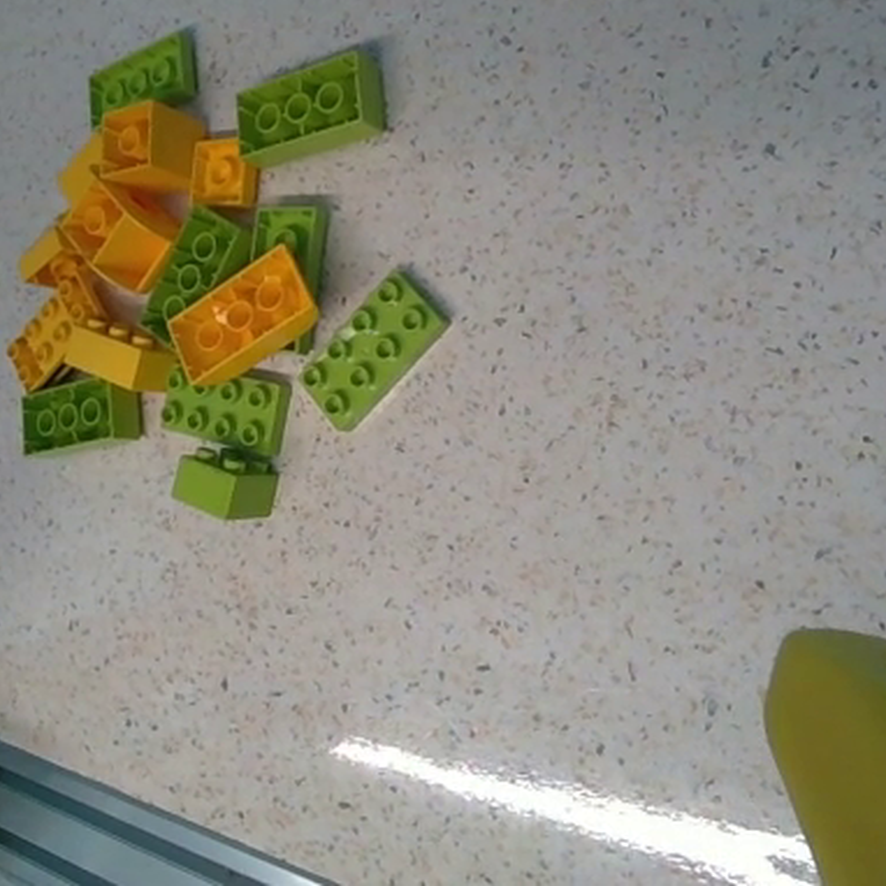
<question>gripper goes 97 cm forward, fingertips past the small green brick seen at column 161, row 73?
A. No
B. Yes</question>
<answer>B</answer>
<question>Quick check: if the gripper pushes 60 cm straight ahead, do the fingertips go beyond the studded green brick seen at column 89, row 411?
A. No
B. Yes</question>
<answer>B</answer>
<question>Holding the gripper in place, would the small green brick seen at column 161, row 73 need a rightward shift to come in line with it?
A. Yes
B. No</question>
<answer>A</answer>
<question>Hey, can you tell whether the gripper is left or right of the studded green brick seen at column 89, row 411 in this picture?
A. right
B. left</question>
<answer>A</answer>
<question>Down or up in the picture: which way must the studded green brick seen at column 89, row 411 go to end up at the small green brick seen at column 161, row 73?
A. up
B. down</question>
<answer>A</answer>
